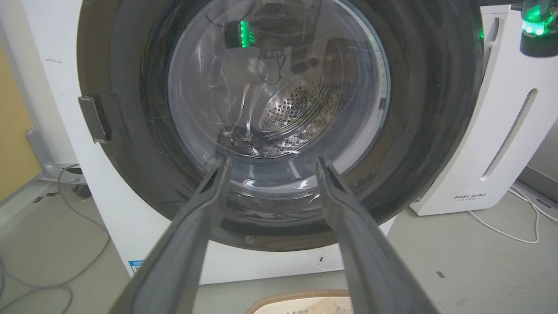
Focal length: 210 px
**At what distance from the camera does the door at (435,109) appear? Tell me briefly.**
The depth of the door at (435,109) is 30.8 cm.

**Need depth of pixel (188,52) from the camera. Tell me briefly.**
The z-distance from the camera to pixel (188,52) is 29.4 cm.

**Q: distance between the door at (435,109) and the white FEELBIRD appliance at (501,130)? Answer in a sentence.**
The vector from the door at (435,109) to the white FEELBIRD appliance at (501,130) has a length of 54.0 cm.

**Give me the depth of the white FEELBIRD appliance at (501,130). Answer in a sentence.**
The image puts the white FEELBIRD appliance at (501,130) at a depth of 60.7 cm.

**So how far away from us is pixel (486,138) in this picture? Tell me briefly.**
Looking through the camera, pixel (486,138) is about 61.8 cm away.

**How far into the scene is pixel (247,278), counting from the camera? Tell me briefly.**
In camera coordinates, pixel (247,278) has a depth of 53.1 cm.

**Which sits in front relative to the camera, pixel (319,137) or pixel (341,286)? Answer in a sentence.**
Of pixel (319,137) and pixel (341,286), the one in front from the camera's view is pixel (319,137).

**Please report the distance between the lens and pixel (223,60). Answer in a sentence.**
Judging by eye, pixel (223,60) is 32.3 cm from the camera.

